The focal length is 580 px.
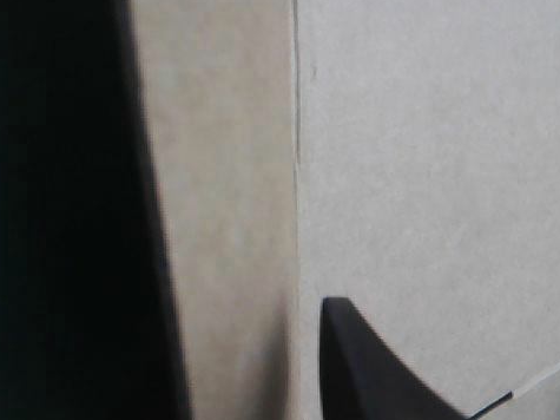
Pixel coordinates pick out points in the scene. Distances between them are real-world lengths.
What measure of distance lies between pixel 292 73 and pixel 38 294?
83 mm

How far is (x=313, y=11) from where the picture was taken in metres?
0.155

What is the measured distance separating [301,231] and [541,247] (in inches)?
5.29

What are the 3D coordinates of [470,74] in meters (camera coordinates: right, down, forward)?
(0.065, -0.046, 0.201)

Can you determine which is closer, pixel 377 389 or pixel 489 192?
pixel 377 389

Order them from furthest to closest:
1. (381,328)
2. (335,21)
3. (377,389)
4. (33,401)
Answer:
1. (381,328)
2. (335,21)
3. (33,401)
4. (377,389)

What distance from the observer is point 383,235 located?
0.626 feet

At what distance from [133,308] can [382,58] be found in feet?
0.332

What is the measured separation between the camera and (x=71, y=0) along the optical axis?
0.117 m

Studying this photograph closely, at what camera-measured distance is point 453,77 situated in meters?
0.196

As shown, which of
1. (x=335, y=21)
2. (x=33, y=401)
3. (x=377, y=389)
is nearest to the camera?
(x=377, y=389)

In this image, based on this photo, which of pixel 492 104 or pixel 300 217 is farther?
pixel 492 104

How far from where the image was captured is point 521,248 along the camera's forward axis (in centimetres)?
24.3

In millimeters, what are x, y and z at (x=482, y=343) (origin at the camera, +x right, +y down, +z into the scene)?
(81, 54, 240)

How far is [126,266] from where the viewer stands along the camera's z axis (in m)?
0.137

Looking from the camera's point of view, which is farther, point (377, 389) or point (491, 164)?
point (491, 164)

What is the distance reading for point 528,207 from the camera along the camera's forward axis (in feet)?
0.789

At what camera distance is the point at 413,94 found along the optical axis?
18.6 centimetres

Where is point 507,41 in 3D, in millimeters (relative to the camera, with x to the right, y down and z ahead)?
(81, -60, 210)

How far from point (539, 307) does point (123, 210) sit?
0.201 m

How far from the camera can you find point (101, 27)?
0.400 ft

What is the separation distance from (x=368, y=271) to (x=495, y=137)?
0.074 metres
